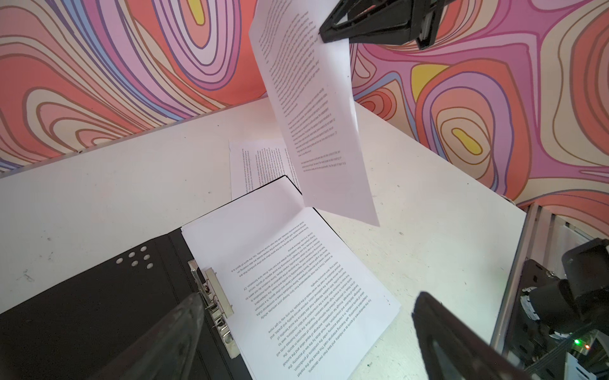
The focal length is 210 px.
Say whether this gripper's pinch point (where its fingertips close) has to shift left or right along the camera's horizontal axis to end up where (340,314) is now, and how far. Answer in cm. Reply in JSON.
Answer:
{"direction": "right", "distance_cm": 4.9}

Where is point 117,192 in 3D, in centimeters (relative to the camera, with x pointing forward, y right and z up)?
(38.0, -33.9, -0.9)

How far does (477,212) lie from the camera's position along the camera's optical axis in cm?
49.2

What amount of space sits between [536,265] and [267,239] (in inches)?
20.47

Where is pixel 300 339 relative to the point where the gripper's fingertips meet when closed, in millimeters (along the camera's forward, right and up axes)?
(192, -8, -140)

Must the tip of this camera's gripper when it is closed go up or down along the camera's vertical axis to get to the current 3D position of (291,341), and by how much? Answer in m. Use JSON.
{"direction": "down", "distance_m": 0.140}

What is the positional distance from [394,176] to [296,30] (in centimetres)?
38.7

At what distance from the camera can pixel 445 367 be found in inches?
2.77

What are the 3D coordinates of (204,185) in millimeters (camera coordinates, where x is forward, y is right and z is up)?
(418, -201, 3)

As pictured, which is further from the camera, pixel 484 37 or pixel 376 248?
pixel 484 37

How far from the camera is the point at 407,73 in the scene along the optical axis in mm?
639

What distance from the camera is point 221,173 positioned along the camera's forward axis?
44.5cm

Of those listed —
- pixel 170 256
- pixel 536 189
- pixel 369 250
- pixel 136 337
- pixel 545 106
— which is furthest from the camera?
pixel 536 189

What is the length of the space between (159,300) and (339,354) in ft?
0.824

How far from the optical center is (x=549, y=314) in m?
0.328

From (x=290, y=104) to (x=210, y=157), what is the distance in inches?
10.27

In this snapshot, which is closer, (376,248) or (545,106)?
(376,248)

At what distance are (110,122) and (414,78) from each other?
0.778 m

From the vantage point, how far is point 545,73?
444mm

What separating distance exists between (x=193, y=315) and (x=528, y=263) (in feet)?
1.917

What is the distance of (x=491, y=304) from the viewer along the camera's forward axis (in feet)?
1.185

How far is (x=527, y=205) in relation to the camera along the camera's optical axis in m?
0.561

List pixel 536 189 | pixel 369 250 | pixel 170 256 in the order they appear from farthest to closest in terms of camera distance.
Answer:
pixel 536 189
pixel 369 250
pixel 170 256

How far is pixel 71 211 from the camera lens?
0.345 metres

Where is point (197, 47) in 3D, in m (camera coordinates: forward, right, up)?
(0.493, -0.254, 0.302)

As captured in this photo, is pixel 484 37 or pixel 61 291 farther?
pixel 484 37

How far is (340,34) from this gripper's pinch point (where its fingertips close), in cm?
22.9
